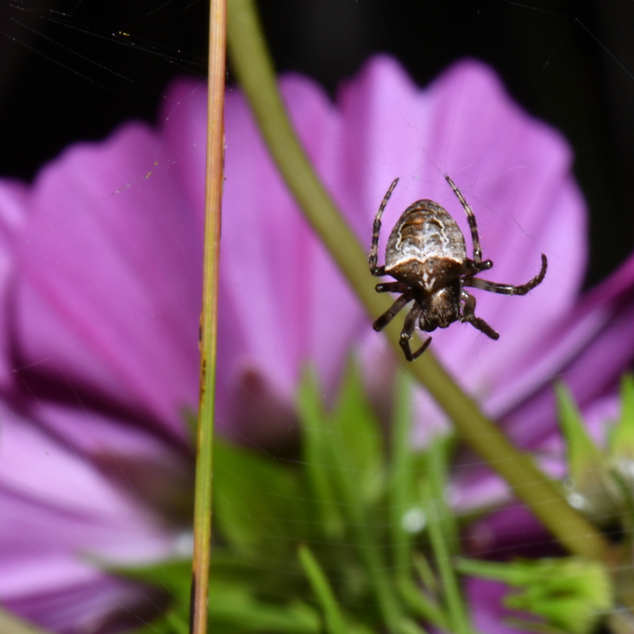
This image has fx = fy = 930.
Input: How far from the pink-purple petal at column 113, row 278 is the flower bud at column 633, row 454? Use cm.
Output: ~5.4 cm
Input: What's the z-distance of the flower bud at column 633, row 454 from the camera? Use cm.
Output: It's roughly 8.3 cm from the lens.
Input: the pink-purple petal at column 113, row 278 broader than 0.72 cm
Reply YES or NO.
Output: YES
